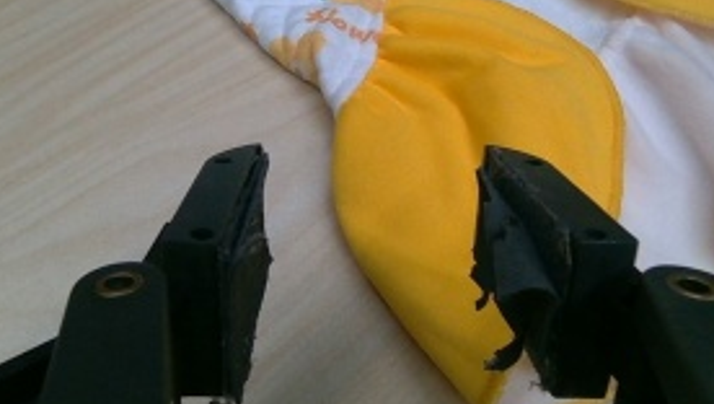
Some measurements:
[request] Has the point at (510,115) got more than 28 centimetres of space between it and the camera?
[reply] No
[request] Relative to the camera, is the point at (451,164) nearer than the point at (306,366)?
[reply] No
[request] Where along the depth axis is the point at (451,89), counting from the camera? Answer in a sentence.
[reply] It's about 16.5 centimetres away.
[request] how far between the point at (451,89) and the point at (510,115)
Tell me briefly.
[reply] About 1.9 centimetres apart.
